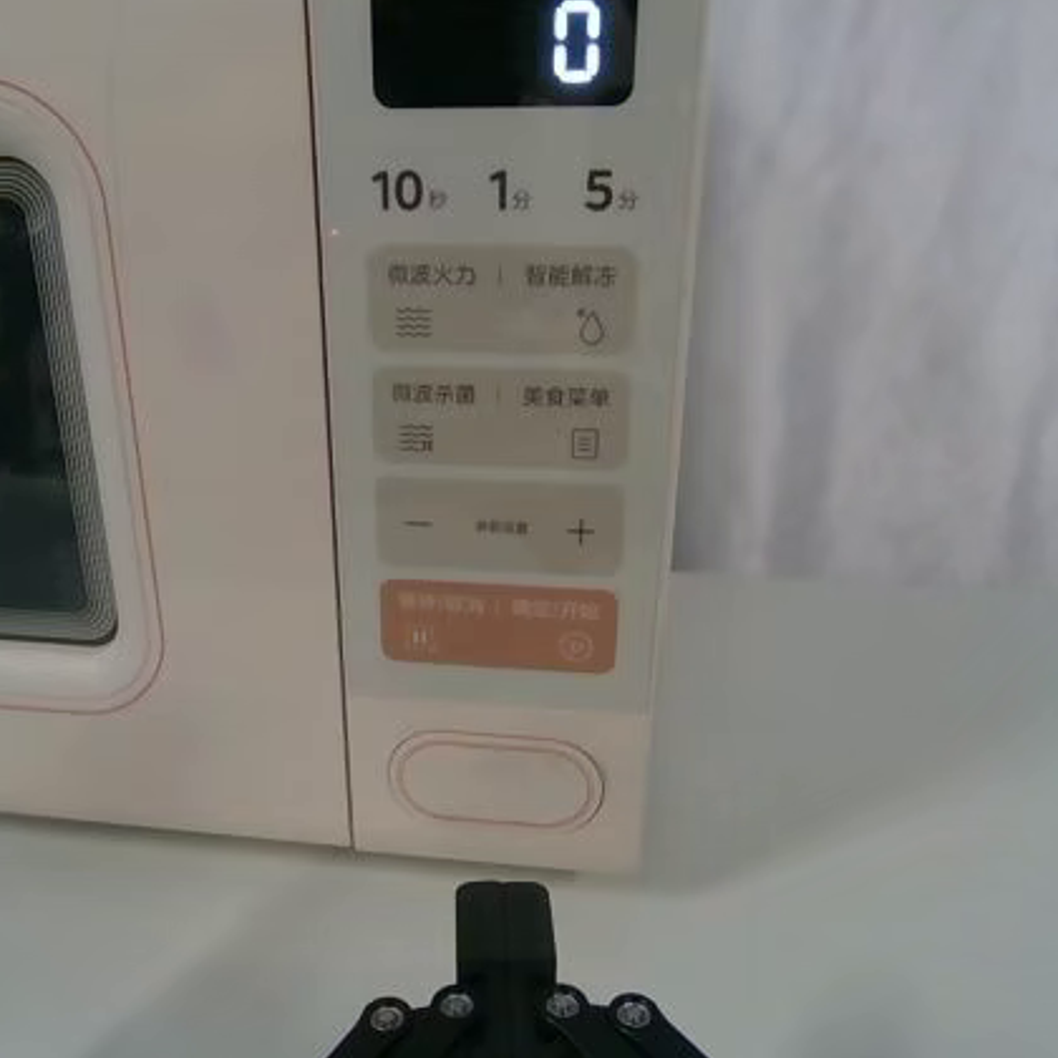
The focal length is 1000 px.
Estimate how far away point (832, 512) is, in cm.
54.5
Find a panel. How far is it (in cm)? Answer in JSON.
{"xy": [500, 406], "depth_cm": 22.4}
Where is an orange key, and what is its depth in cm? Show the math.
Position in the image: (500, 628)
Edges: (382, 618), (615, 633)
Size in the image = √((615 - 382)² + (633 - 618)²) = 233 px
Physical size ≈ 5.8 cm
Depth = focal length · physical size / size in the image = 1000 · 5.8 / 233 = 24.9 cm
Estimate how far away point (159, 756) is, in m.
0.280
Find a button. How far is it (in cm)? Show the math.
Position in the image: (494, 784)
Edges: (391, 772), (602, 787)
Size in the image = √((602 - 391)² + (787 - 772)²) = 212 px
Physical size ≈ 5.6 cm
Depth = focal length · physical size / size in the image = 1000 · 5.6 / 212 = 26.4 cm
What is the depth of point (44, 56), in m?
0.210
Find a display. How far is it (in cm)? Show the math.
Position in the image: (507, 39)
Edges: (371, 39), (636, 39)
Size in the image = 636 - 371 = 265 px
Physical size ≈ 5.2 cm
Depth = focal length · physical size / size in the image = 1000 · 5.2 / 265 = 19.6 cm
